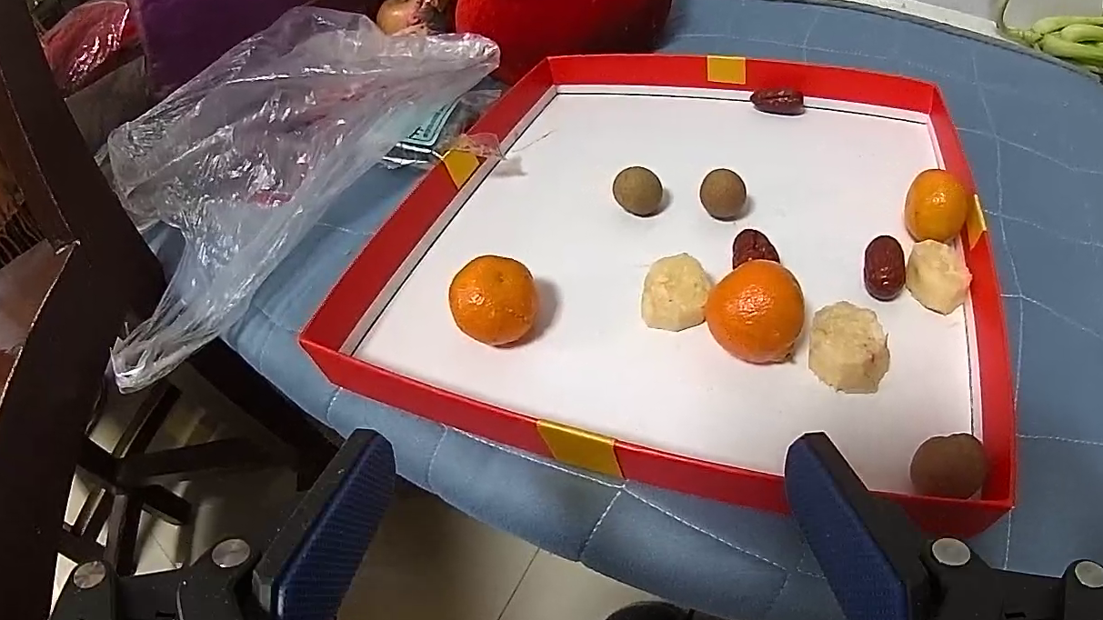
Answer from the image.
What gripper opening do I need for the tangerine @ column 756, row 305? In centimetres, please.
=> about 3.3 centimetres
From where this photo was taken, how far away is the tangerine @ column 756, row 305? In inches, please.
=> about 6.9 inches
